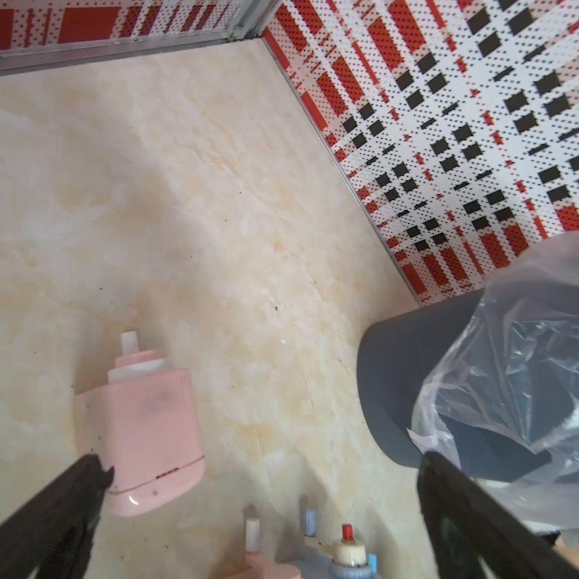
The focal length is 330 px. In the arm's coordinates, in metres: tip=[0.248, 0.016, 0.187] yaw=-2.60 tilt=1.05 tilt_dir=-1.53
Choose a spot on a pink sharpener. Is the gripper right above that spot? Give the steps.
Pink sharpener: at (149, 427)
Where the gripper would land: (130, 454)
Error right in the image ≈ 0.009 m
Error up in the image ≈ 0.012 m
Image right, in the arm's axes = (cos(yaw), sin(yaw)) = (cos(-2.60), sin(-2.60)) = (-0.857, -0.516)
Image up, in the arm's axes = (-sin(yaw), cos(yaw)) = (0.516, -0.857)
Move = error right · image right + error up · image up = 0.009 · (-0.857, -0.516) + 0.012 · (0.516, -0.857) = (-0.002, -0.015) m
Target = tip + move = (0.248, 0.016) + (-0.002, -0.015) = (0.246, 0.001) m
Length of the move = √((-0.002)² + (-0.015)²) = 0.015 m
Lined up (within 0.02 m)? 0.015 < 0.02, so yes
